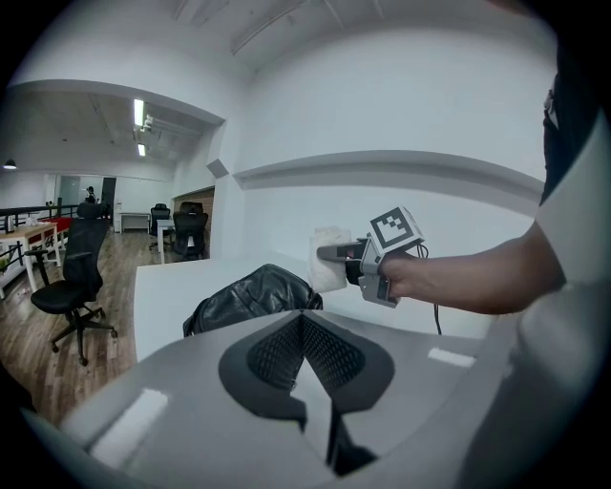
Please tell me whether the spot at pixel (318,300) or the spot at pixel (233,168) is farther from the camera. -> the spot at pixel (233,168)
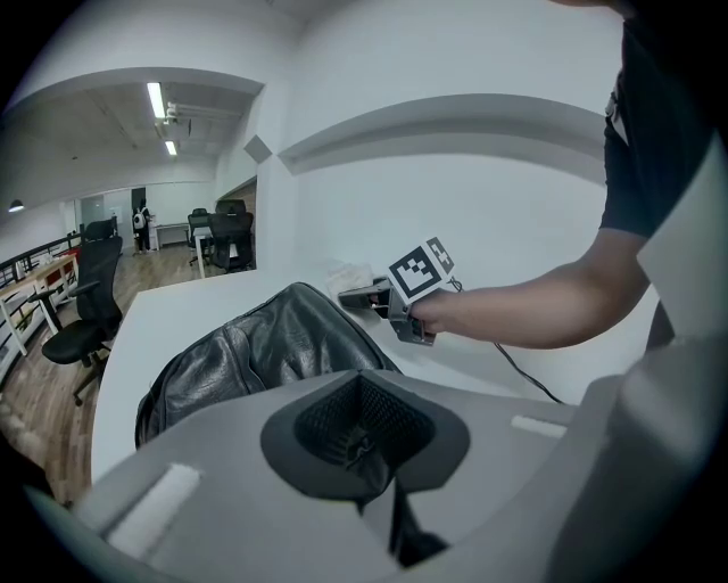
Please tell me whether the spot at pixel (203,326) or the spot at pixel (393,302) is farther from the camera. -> the spot at pixel (203,326)
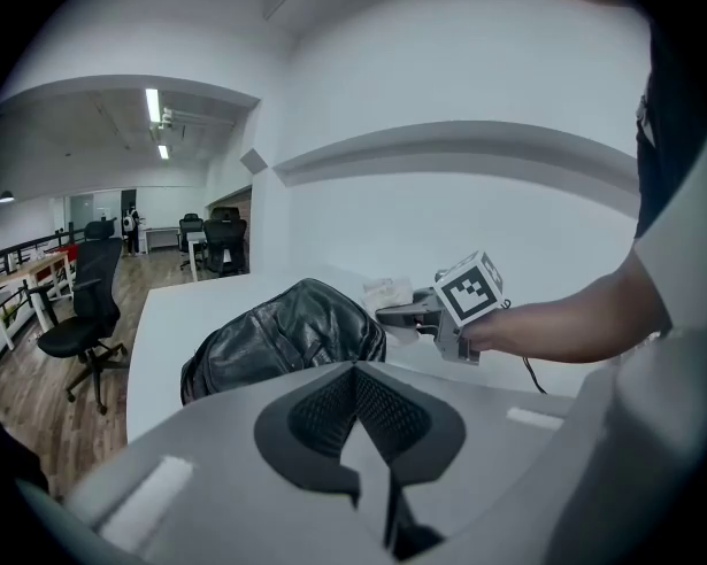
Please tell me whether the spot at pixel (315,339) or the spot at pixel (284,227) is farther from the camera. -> the spot at pixel (284,227)
